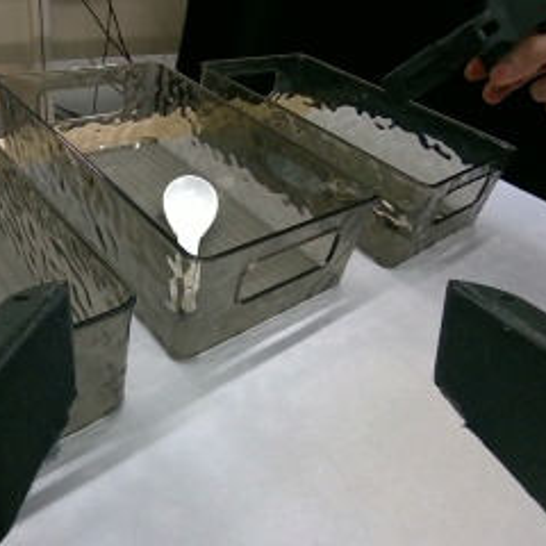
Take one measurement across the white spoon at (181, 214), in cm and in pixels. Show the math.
True span ≈ 3.8 cm
Endpoints: (164, 214), (214, 214)
Span in pixels = 214 − 164 = 50 px
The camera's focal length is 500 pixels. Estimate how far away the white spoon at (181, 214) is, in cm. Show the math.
Depth = focal length × true span / span in pixels = 500 × 3.8 / 50 = 38.0 cm
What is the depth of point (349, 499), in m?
0.235
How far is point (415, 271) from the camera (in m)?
0.393
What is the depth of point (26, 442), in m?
0.077
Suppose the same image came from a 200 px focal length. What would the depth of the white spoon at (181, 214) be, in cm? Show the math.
Depth = focal length × true span / span in pixels = 200 × 3.8 / 50 = 15.2 cm
